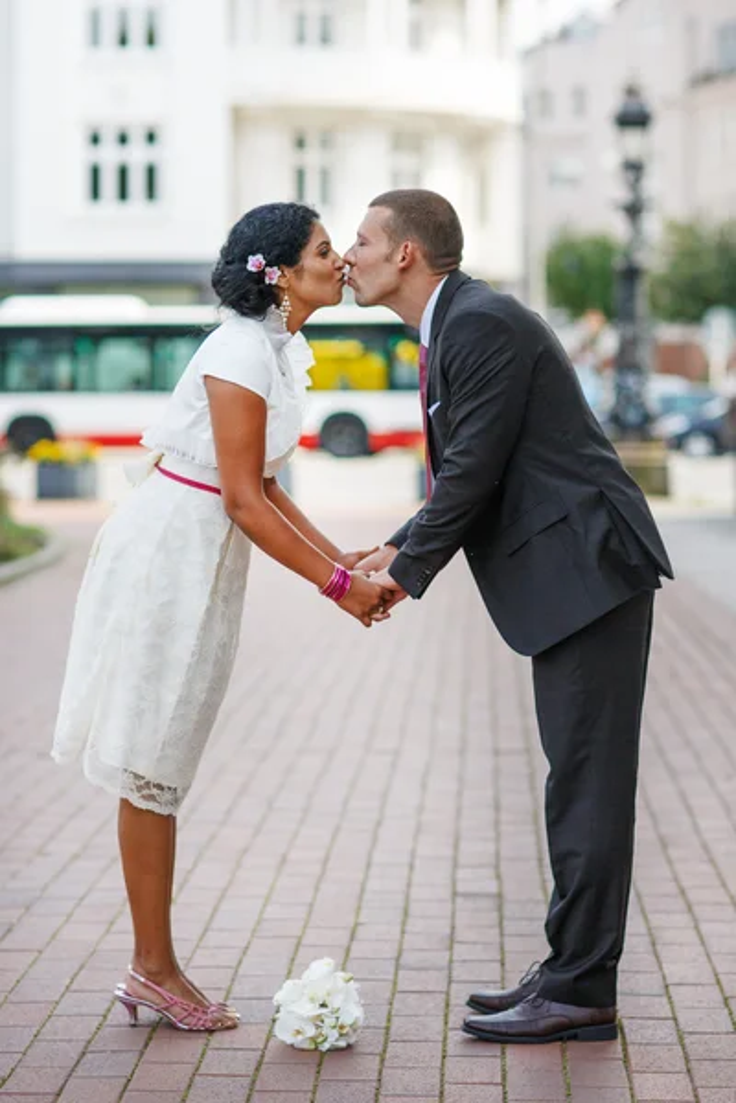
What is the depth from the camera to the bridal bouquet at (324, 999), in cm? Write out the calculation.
Edge pixels: (322, 958), (322, 1052)
Physical span across the line of sight ≈ 20.5 cm
Span in pixels = 1052 − 958 = 94 px
Focal length ≈ 2140 px
Depth = focal length × physical span / span in pixels = 2140 × 20.5 / 94 = 466.7 cm
